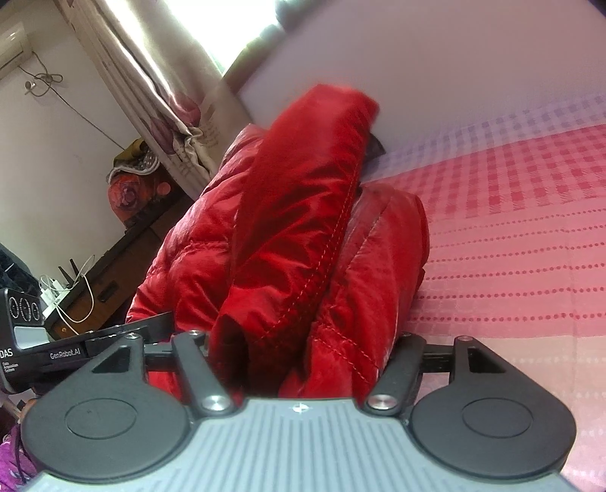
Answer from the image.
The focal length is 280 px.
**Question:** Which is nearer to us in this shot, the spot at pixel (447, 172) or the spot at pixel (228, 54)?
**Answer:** the spot at pixel (447, 172)

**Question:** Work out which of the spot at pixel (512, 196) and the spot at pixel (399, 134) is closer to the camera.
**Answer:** the spot at pixel (512, 196)

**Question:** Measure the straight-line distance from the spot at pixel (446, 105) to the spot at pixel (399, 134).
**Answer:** 0.117 m

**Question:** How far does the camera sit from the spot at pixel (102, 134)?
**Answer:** 1.101 m

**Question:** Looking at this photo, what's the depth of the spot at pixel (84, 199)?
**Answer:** 1.122 m

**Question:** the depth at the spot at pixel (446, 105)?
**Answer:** 0.371 m

